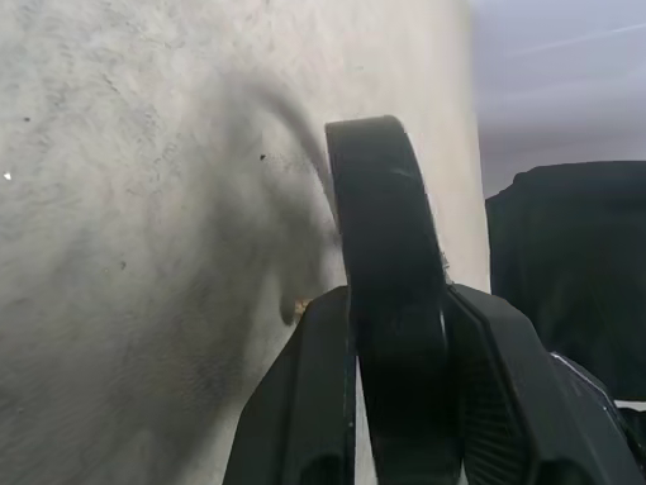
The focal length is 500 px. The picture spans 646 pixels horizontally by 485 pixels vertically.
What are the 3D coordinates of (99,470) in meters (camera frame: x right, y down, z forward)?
(-0.030, 0.031, 0.067)

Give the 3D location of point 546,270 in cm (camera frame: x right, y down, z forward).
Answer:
(37.6, 4.7, 82.6)

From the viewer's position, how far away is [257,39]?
0.419 feet

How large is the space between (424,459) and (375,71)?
7.44 inches

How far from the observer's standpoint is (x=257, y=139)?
0.119m

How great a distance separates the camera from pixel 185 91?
96mm

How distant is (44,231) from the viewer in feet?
0.210

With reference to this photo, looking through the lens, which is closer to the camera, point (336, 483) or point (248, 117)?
point (336, 483)

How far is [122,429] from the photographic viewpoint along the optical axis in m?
0.071

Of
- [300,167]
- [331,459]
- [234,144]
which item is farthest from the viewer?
[300,167]

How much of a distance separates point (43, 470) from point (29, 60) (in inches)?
2.03

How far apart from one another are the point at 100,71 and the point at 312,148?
7.8 cm

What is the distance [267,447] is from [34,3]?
66mm

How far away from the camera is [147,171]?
8.3 centimetres

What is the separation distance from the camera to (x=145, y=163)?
0.270ft

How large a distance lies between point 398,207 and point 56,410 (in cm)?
5.8

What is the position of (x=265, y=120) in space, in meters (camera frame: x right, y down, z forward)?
(-0.014, -0.030, 0.124)

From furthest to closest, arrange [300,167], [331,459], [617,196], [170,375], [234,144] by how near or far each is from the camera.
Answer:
[617,196] > [300,167] > [234,144] > [170,375] > [331,459]

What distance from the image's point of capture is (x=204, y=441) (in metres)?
0.087

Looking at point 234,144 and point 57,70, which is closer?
point 57,70

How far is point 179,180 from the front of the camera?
9.0 cm

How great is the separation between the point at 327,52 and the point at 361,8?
64 mm

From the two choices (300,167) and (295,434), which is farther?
(300,167)
